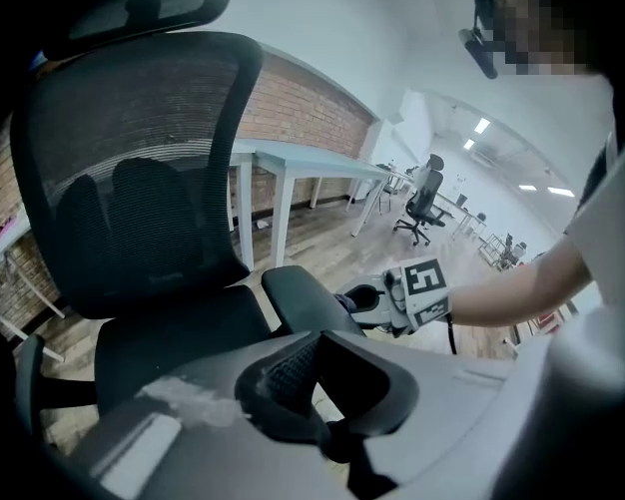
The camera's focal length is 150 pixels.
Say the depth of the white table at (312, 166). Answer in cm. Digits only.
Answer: 55.9
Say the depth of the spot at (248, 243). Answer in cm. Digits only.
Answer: 83.4
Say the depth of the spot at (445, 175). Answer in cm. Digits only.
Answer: 344.5
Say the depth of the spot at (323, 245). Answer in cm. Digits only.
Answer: 143.6
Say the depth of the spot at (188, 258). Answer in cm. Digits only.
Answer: 24.9
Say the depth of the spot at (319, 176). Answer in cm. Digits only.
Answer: 63.3
